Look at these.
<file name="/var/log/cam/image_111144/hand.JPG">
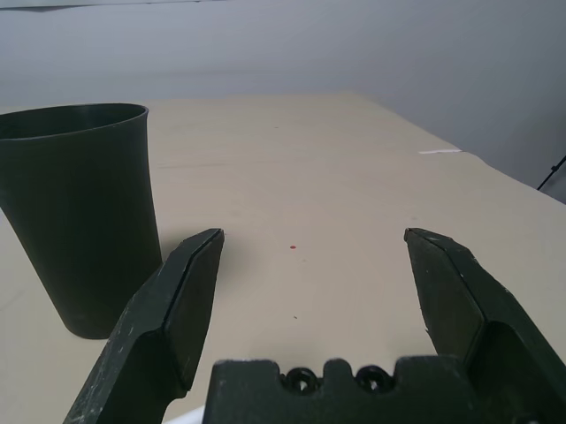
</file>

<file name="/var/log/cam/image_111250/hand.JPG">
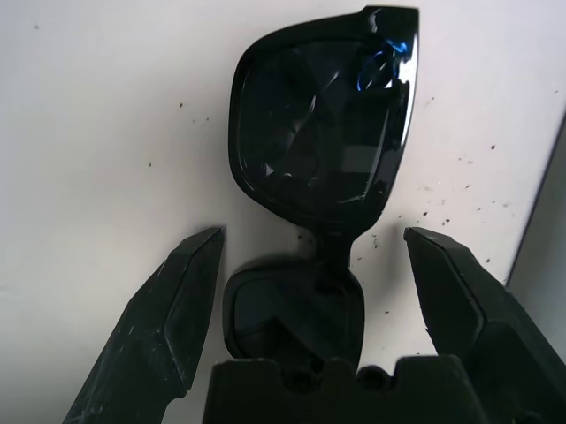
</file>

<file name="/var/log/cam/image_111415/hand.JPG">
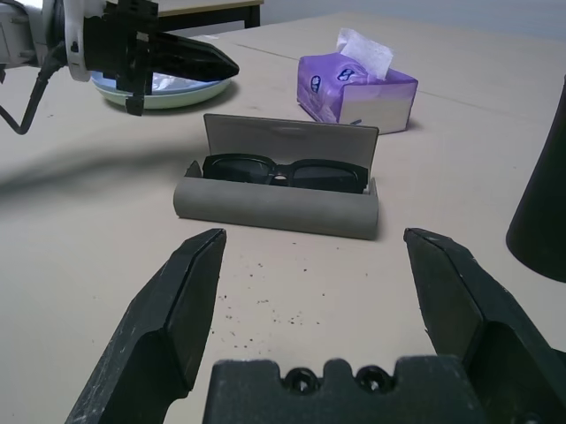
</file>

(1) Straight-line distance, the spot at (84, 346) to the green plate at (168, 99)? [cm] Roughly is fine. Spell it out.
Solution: thirty-three centimetres
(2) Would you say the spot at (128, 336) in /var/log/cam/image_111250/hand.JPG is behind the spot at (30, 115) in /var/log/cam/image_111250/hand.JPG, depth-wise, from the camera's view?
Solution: no
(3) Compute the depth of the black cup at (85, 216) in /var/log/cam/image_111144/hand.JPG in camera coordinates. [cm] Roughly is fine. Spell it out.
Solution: sixteen centimetres
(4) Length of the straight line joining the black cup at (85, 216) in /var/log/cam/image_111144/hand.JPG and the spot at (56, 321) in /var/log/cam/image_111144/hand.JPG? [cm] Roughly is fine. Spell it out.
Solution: nine centimetres
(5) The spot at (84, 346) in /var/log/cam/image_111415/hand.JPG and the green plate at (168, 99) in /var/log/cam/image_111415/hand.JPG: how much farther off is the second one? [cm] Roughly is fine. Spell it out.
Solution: twenty-five centimetres
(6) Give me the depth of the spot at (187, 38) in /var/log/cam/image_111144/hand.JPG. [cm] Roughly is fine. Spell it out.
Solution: ninety-one centimetres
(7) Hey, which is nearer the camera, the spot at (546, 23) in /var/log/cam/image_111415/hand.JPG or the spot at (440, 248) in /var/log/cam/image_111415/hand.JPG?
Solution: the spot at (440, 248) in /var/log/cam/image_111415/hand.JPG
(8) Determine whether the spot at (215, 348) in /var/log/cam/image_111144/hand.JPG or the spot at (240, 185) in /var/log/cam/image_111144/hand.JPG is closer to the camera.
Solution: the spot at (215, 348) in /var/log/cam/image_111144/hand.JPG
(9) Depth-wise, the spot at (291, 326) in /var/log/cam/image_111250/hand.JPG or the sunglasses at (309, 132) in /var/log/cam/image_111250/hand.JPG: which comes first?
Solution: the sunglasses at (309, 132) in /var/log/cam/image_111250/hand.JPG
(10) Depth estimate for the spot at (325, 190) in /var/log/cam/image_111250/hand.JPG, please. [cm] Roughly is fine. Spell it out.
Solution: eleven centimetres
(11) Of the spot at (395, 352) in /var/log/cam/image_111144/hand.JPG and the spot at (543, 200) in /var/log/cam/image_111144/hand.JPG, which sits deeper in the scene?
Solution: the spot at (543, 200) in /var/log/cam/image_111144/hand.JPG
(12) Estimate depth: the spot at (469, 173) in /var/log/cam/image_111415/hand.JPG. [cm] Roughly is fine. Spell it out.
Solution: thirty-four centimetres
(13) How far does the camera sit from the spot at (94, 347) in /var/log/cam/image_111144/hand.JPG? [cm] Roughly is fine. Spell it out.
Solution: nineteen centimetres
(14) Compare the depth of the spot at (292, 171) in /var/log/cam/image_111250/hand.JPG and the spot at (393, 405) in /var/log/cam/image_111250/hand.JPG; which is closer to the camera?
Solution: the spot at (393, 405) in /var/log/cam/image_111250/hand.JPG
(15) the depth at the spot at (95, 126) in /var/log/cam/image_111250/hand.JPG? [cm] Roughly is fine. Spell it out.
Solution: ten centimetres
